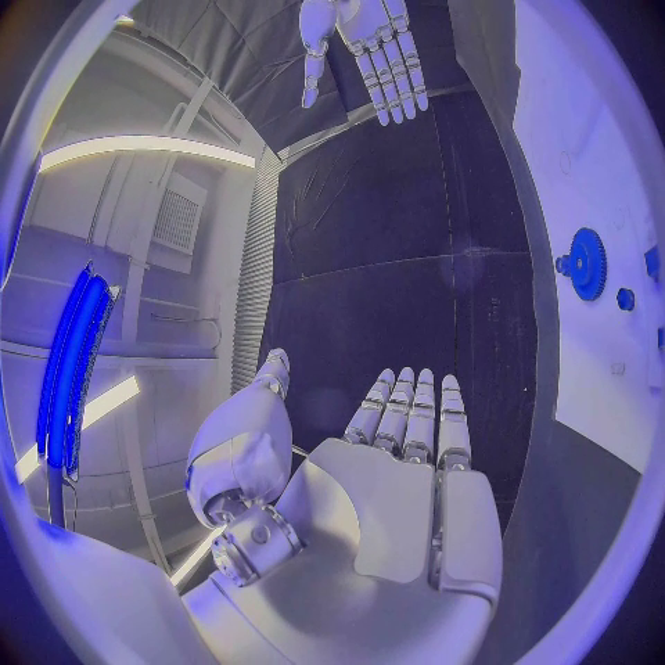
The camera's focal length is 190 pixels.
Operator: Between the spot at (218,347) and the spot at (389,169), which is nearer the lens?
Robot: the spot at (389,169)
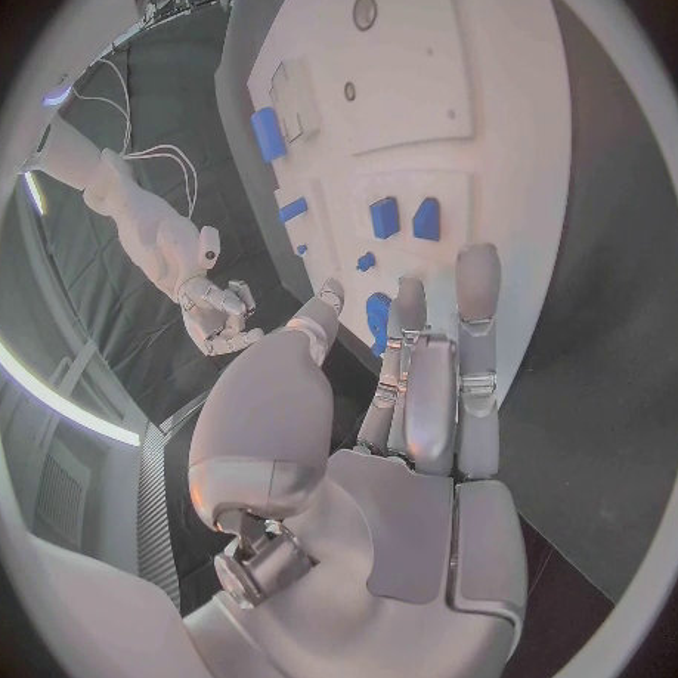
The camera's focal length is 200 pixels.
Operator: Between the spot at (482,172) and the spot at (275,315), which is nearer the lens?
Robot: the spot at (482,172)
